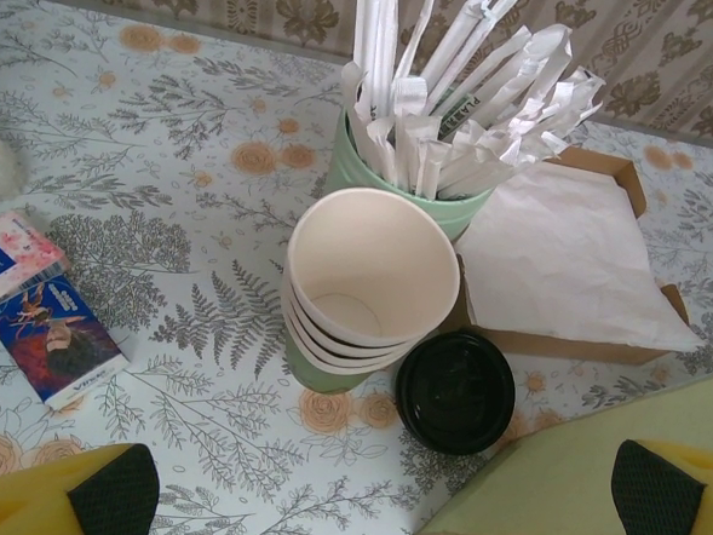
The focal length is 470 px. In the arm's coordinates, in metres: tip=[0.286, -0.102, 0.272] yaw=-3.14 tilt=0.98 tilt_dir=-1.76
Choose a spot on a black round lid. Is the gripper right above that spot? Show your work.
Black round lid: at (453, 381)
Spot straight below the gripper: (278, 524)
Offset right in the image ≈ 0.122 m
Offset up in the image ≈ 0.100 m
Image right, in the arm's axes = (cos(yaw), sin(yaw)) = (cos(-3.14), sin(-3.14)) = (-1.000, -0.002)
Image up, in the arm's axes = (-sin(yaw), cos(yaw)) = (0.002, -1.000)
Move = offset right * image right + offset up * image up = 0.122 * (-1.000, -0.002) + 0.100 * (0.002, -1.000) = (-0.122, -0.100) m
New position = tip + move = (0.286, -0.102) + (-0.122, -0.100) = (0.164, -0.202) m
Distance to move = sqrt((-0.122)^2 + (-0.100)^2) = 0.158 m
Lined up (within 0.02 m)? 0.158 >= 0.02, so no
